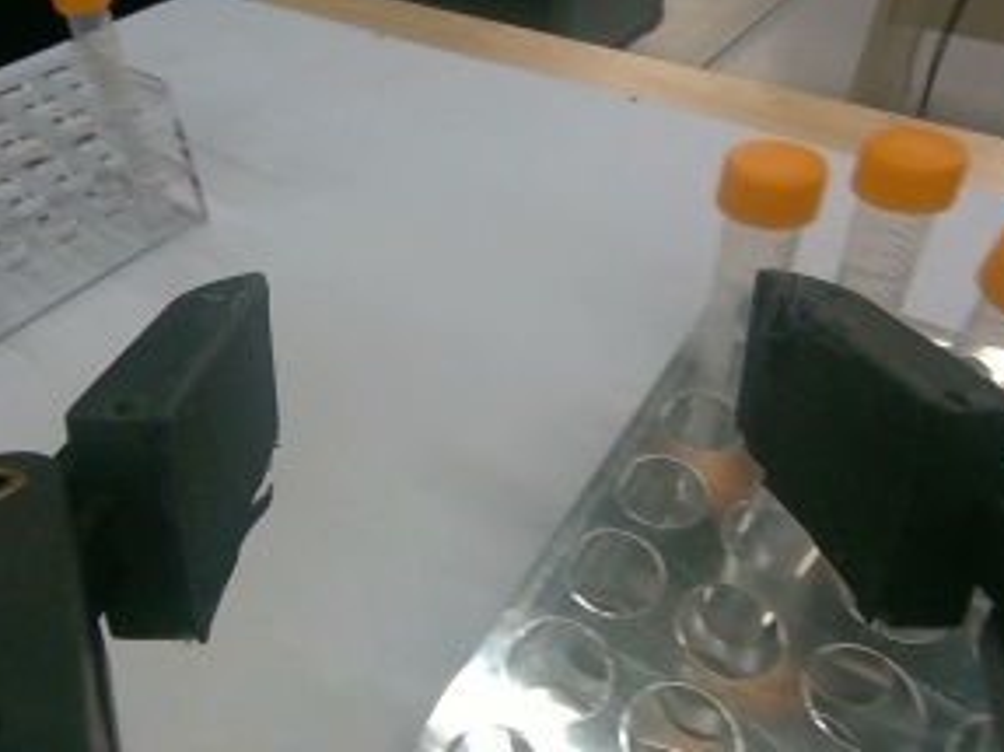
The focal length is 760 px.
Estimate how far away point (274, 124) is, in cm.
45.6
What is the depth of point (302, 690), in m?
0.210
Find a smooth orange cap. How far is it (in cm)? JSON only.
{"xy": [914, 159], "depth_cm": 15.8}
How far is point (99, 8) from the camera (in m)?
0.302
